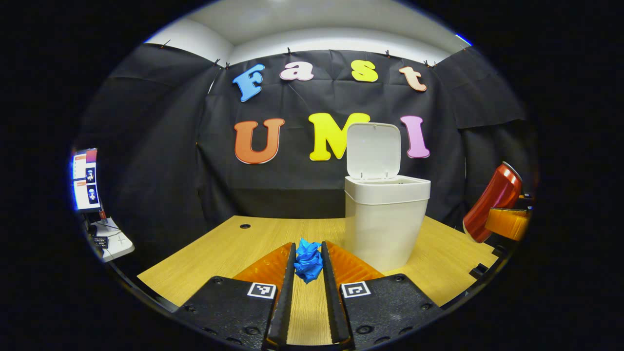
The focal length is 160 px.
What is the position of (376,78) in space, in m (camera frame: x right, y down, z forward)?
(0.408, -0.702, 0.711)

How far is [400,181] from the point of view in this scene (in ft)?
1.38

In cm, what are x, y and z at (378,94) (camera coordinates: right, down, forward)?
(39.1, -55.6, 72.0)

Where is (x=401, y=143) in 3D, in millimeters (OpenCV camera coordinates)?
(475, -210, 693)

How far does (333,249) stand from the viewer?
0.12 metres

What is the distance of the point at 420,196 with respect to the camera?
28.5 cm

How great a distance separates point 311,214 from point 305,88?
2.649 ft

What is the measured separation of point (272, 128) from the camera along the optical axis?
2.545 feet

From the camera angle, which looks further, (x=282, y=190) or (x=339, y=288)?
(x=282, y=190)

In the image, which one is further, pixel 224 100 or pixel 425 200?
pixel 224 100

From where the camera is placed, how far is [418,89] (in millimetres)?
608

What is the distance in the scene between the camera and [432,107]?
59.1 cm

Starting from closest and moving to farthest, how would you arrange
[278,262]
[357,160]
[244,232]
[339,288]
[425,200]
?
[339,288] < [278,262] < [425,200] < [357,160] < [244,232]

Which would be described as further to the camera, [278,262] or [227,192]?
[227,192]

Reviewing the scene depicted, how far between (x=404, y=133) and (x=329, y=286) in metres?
0.85

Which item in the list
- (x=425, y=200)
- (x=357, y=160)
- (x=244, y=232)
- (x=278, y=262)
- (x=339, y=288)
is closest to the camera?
(x=339, y=288)

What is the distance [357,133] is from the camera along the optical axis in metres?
0.44

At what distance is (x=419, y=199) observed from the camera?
0.941ft

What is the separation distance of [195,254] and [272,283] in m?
0.56

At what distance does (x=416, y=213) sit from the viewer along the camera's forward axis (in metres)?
0.30

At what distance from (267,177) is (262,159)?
0.12 metres

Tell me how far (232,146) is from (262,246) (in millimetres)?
602

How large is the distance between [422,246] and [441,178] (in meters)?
0.49
